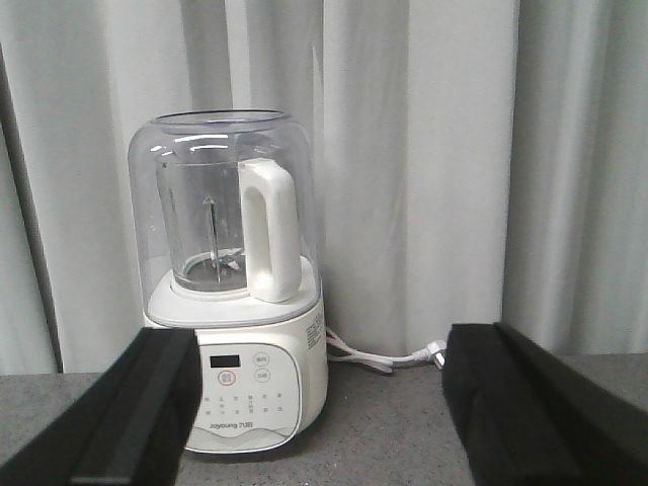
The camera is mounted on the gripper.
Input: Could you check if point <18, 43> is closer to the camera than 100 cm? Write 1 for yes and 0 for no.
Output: 1
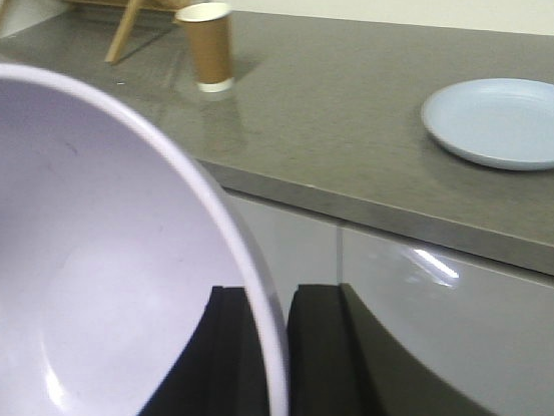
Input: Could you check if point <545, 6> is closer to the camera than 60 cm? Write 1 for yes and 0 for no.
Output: 0
